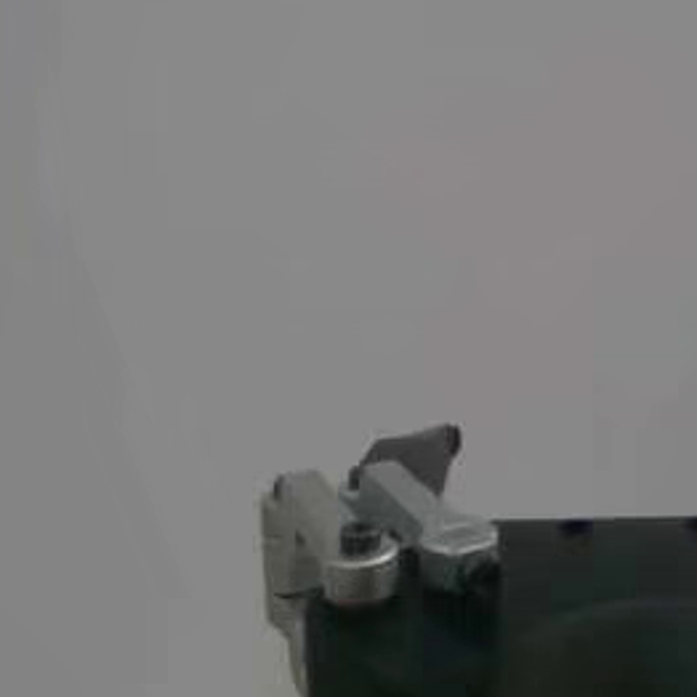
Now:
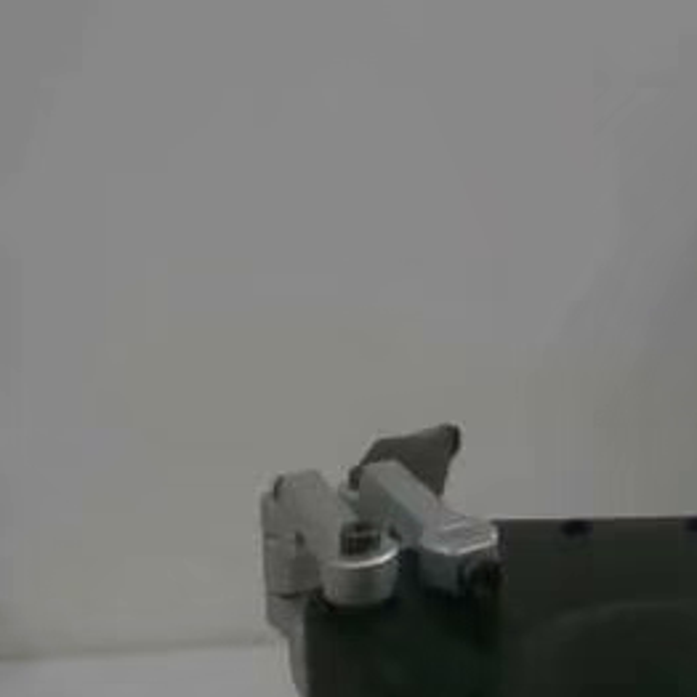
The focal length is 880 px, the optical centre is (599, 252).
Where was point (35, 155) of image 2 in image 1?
[114, 430]
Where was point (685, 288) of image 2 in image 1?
out of view
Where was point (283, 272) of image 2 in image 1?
hidden
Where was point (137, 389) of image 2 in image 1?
[208, 691]
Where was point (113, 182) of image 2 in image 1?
[192, 456]
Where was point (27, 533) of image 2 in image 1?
out of view
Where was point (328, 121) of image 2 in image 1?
[420, 379]
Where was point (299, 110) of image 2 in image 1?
[389, 369]
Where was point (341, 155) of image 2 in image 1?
[434, 417]
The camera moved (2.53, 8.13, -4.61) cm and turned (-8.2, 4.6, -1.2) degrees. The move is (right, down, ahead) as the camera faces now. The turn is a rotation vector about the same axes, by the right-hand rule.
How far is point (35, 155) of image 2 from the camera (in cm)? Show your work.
Same point in image 1: (114, 430)
Lens distortion: small
Corrected for the turn = (114, 430) rotated by (8.2, -4.6, 1.2) degrees = (25, 296)
Disparity in y = 296 - 155 = 141 px
Pixels from centre = 296 - 252 = 44 px
Depth = (focal length × move down - pixels from centre × move ahead) / disparity = (880 × 8.13 - 44 × (-4.61)) / 141 = (7154.4 - (-202.84)) / 141 = 7357.24 / 141 = 52.2 cm
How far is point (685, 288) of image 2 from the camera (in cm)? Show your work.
Same point in image 1: out of view, so can't triangulate
Depth by eye ≈ 61.1 cm
